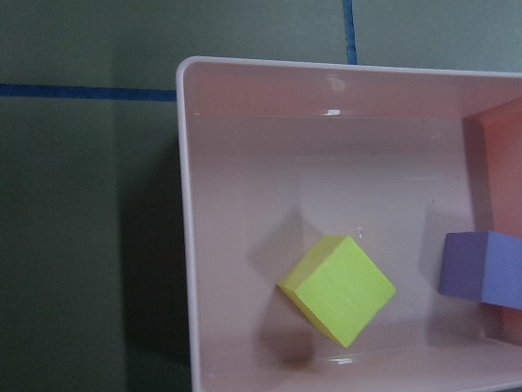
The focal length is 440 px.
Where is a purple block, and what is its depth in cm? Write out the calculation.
Position in the image: (493, 267)
Edges: (486, 301), (499, 233)
Size in pixels = √((499 - 486)² + (301 - 233)²) = 69 px
Physical size ≈ 6.0 cm
Depth = focal length · physical size / size in pixels = 440 · 6.0 / 69 = 38.3 cm
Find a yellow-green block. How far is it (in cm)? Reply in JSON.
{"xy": [336, 285], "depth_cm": 33.9}
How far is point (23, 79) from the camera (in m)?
0.351
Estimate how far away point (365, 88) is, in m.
0.351
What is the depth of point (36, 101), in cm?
35.1
